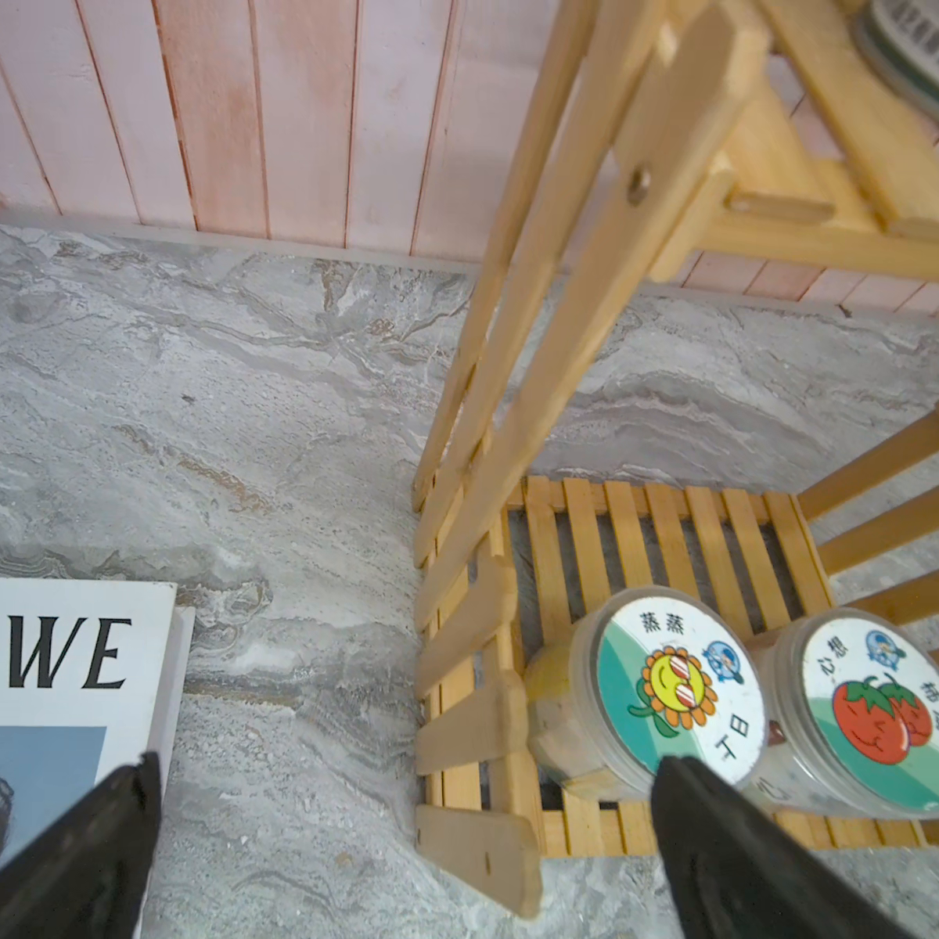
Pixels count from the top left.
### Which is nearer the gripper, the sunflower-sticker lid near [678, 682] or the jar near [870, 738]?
sunflower-sticker lid

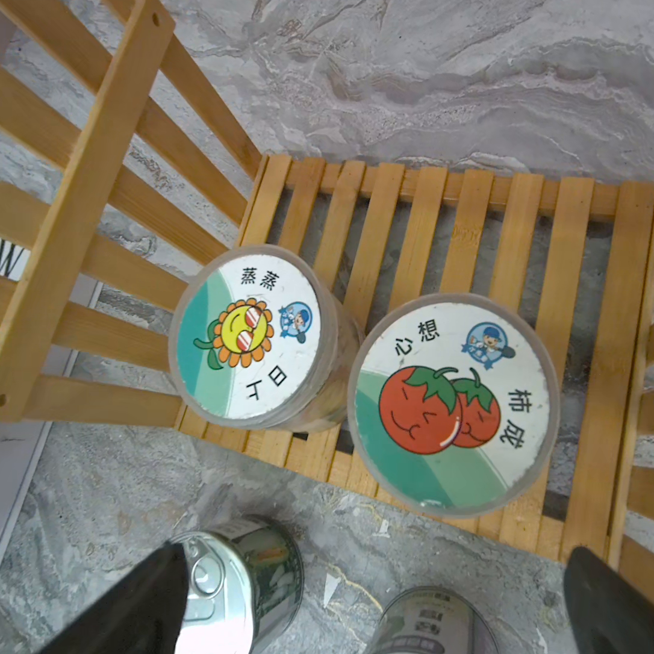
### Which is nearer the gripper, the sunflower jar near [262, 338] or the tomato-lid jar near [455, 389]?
tomato-lid jar

